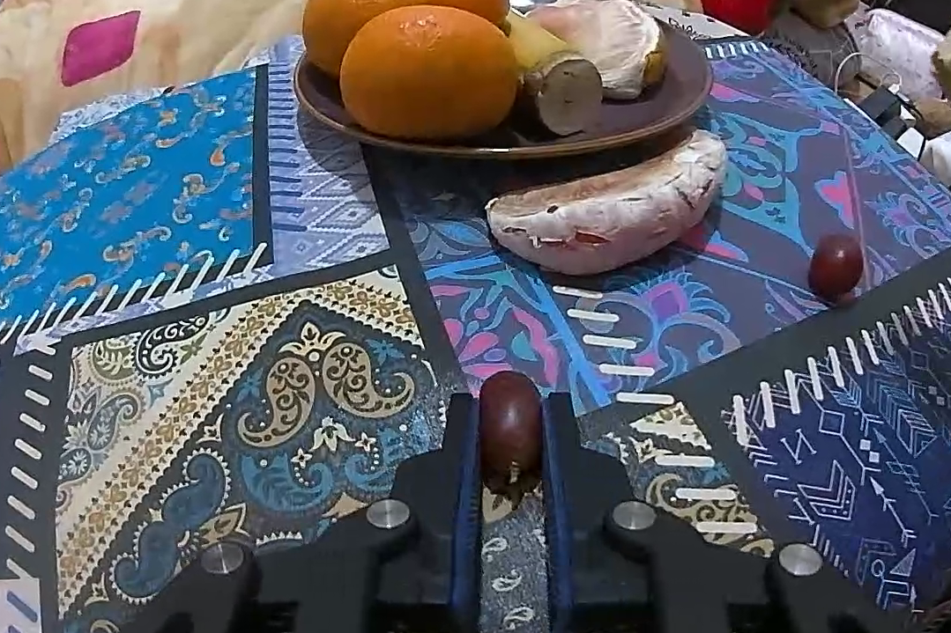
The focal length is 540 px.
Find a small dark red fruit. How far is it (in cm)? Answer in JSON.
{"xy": [509, 422], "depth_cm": 11.7}
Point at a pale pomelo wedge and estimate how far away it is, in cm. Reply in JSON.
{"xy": [606, 217], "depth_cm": 15.5}
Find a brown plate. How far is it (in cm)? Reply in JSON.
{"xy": [674, 107], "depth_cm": 20.9}
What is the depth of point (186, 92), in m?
0.246
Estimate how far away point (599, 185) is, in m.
0.173
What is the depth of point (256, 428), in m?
0.126
